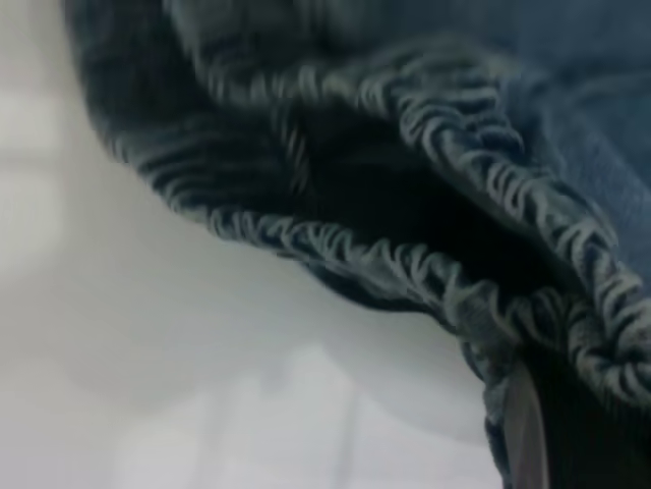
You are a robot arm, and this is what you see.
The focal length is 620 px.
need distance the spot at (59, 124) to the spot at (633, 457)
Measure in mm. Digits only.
168

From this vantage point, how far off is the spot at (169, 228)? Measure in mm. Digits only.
199

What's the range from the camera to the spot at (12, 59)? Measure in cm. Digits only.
17.7

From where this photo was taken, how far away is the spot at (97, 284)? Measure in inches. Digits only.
7.6

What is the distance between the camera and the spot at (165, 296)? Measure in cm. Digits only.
20.1

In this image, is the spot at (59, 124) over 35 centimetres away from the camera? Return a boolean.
False

